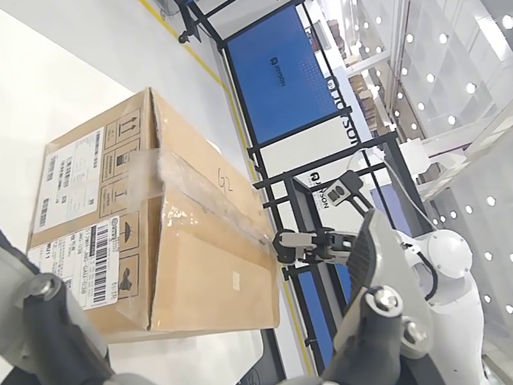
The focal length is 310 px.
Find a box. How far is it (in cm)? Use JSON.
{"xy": [151, 229], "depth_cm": 25.2}
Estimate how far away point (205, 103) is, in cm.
283.2
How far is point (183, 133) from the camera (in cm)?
34.9
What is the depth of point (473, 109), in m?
4.416
